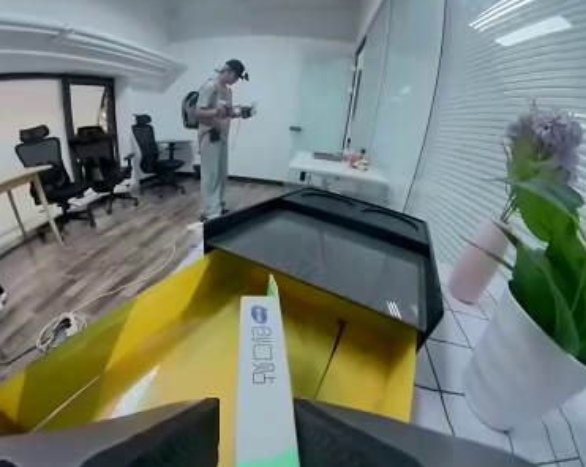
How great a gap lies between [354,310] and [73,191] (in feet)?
9.128

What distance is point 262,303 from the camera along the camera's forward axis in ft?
0.397

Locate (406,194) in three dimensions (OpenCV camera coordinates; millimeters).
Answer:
(557, -201, 1169)

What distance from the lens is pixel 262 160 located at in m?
4.045

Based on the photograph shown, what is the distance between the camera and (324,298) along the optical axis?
22.3cm

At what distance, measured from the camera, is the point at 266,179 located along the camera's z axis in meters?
4.158

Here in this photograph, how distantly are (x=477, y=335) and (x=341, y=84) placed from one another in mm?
4095

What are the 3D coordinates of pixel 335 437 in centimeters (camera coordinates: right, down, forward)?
(1.7, 6.9, 6.4)

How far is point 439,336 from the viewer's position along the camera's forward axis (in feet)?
0.767

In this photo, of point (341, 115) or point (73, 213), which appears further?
point (341, 115)

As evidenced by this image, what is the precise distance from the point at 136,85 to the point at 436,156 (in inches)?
168.55

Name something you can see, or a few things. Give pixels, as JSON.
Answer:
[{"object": "standing person", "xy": [218, 117]}]

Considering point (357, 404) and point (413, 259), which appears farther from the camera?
point (413, 259)

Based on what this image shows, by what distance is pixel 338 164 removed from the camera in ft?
5.780

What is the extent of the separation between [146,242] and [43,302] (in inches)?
39.23

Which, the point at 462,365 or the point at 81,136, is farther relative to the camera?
the point at 81,136

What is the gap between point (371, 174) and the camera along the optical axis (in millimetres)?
1587

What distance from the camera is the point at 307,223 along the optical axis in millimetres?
299
